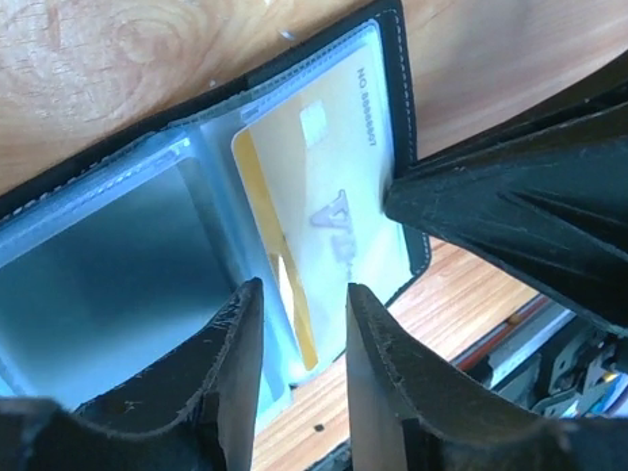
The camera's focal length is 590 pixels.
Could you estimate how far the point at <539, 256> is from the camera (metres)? 0.175 m or so.
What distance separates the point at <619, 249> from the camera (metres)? Around 0.156 m.
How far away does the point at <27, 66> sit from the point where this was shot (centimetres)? The camera is 11.2 cm from the point at <27, 66>.
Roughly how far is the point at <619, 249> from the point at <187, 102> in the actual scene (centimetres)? The distance is about 11.8 cm.
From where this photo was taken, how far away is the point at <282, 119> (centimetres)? Roughly 14.4 cm.
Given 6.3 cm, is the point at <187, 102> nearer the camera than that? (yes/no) No
